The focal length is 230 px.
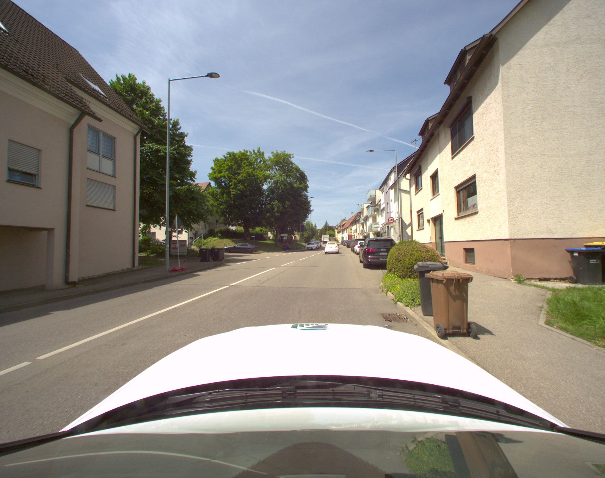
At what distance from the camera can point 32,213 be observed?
775cm

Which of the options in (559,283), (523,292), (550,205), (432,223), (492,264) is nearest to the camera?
(523,292)

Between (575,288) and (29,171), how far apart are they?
16.0m

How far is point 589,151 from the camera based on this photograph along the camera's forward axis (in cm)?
634

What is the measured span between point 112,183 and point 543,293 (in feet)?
58.9

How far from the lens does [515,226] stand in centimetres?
650

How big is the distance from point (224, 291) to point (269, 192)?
30905 millimetres

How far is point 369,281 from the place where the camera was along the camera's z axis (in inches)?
329

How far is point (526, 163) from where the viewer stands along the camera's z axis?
6535mm

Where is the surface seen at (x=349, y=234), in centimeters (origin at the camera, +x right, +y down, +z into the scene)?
(1423, -112, 7454)

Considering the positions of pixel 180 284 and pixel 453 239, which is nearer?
pixel 180 284

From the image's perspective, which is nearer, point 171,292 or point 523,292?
point 523,292

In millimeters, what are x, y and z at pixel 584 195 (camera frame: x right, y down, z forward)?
(7735, -1172, 6313)

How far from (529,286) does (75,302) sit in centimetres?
1163

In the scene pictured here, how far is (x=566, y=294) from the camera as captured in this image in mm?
4601

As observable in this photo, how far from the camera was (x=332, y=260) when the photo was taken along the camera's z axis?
58.7ft

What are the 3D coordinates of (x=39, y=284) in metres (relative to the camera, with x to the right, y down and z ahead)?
(-10.89, 1.89, 9.24)

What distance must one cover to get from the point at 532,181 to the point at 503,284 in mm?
3143

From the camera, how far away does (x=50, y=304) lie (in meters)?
5.79

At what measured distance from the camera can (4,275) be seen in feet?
27.1

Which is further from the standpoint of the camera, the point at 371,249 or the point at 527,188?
the point at 371,249

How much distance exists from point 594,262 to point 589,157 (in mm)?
2953

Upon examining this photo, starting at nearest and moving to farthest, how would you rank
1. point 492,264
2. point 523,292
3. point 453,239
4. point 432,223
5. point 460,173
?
point 523,292 < point 492,264 < point 460,173 < point 453,239 < point 432,223
